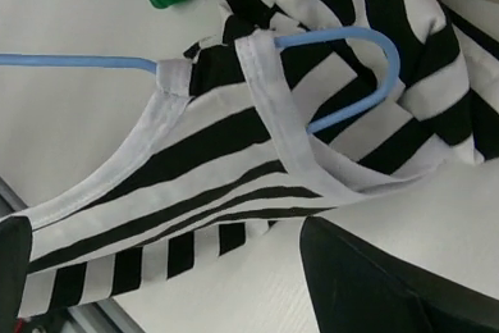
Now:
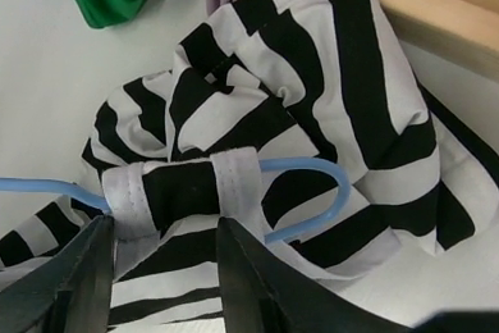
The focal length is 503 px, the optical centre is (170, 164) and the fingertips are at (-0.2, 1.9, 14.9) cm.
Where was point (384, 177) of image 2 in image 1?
[419, 89]
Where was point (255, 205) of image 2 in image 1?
[276, 79]
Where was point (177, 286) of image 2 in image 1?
[233, 170]
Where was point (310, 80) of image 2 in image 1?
[340, 11]
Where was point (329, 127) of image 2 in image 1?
[362, 52]
